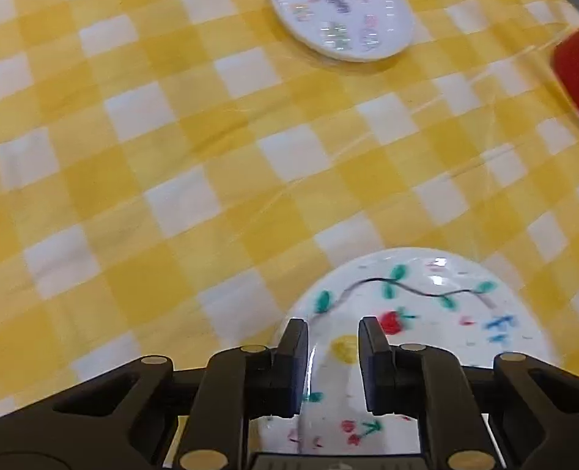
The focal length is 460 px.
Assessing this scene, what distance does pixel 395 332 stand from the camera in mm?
206

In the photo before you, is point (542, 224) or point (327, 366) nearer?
point (327, 366)

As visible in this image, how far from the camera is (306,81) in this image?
25.1cm

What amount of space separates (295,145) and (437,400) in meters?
0.178

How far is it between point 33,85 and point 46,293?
0.364ft

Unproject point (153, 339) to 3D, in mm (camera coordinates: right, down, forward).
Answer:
(-60, 45, 188)

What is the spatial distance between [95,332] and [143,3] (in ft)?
0.620

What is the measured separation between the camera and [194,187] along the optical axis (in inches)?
8.47

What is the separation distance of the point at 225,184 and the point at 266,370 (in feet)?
0.429

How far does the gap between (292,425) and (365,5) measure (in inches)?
10.32

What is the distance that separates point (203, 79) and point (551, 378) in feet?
0.710

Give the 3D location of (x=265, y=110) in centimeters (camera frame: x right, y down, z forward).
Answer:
(-1.3, -6.6, 23.8)

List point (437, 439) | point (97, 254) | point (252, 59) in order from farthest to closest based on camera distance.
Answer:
point (252, 59)
point (97, 254)
point (437, 439)

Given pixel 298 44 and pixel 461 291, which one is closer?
pixel 461 291

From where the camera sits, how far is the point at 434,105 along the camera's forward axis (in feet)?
0.892

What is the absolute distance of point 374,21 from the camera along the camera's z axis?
0.910ft

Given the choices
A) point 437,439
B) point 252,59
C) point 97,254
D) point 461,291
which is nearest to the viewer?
point 437,439

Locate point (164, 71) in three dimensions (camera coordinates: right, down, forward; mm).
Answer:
(-69, -87, 230)

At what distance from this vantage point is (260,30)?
25.5cm

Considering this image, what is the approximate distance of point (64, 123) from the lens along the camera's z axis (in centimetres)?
20.7

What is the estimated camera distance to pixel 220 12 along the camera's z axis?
252 mm

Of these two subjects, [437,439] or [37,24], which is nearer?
[437,439]

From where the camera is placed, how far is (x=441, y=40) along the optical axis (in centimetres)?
29.6
